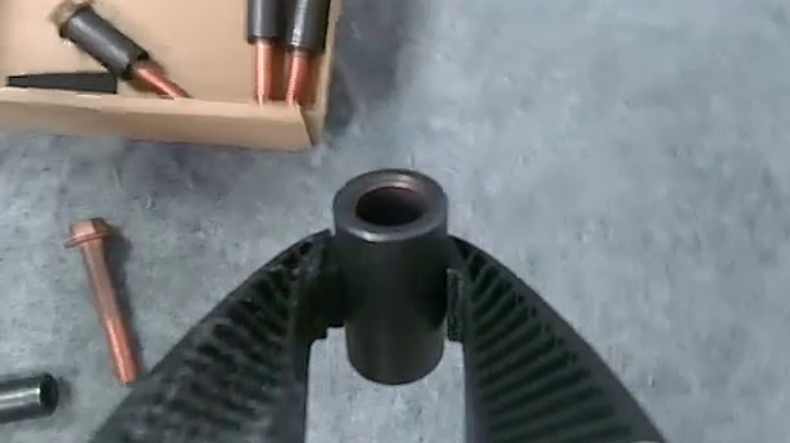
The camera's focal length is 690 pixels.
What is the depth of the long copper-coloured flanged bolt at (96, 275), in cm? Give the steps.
Real size ≈ 7.1 cm
Opposite edges: (85, 220), (116, 376)
Size in pixels = √((116 − 85)² + (376 − 220)²) = 159 px
Depth = focal length × real size / size in pixels = 690 × 7.1 / 159 = 30.8 cm
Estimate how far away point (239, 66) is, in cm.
33.9
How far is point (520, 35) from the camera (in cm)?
35.3
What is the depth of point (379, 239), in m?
0.116
